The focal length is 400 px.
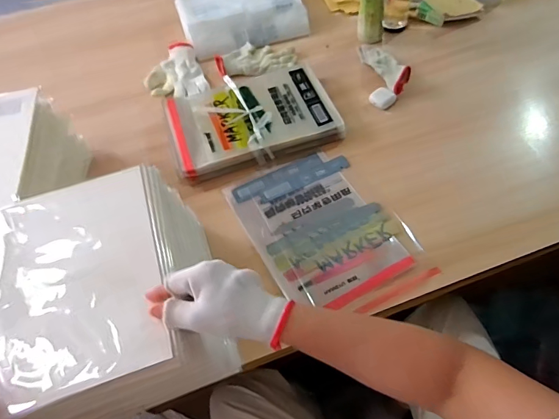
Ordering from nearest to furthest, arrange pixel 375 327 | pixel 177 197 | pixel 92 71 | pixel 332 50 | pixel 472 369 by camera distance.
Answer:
pixel 472 369, pixel 375 327, pixel 177 197, pixel 332 50, pixel 92 71

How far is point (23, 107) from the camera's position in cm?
75.3

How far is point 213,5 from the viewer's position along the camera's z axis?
105.7 centimetres

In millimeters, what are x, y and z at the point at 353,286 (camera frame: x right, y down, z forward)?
(121, 125, 642)

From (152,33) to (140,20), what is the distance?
0.098 metres

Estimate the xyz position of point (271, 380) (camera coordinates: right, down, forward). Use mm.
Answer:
(-12, 311, 725)

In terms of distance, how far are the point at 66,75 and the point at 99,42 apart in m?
0.164

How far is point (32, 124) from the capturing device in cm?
71.9

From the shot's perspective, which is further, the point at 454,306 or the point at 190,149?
the point at 190,149

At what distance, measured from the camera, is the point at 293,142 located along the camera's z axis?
79.6 centimetres

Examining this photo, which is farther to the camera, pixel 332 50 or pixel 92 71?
pixel 92 71

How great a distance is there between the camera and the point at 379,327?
395mm

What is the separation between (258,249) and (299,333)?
0.290 meters

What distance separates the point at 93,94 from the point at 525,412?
1.102 m

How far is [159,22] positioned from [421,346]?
4.029 ft

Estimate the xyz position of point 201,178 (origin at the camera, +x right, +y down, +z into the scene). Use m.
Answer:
(-0.149, -0.059, 0.804)

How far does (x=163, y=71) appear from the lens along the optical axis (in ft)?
3.247

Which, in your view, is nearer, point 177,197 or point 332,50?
point 177,197

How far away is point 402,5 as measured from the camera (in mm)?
1012

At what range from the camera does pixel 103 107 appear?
1.015 meters

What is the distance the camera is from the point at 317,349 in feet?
1.327

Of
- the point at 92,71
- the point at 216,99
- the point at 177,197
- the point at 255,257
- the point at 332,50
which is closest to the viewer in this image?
the point at 177,197

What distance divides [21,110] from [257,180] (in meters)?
0.422
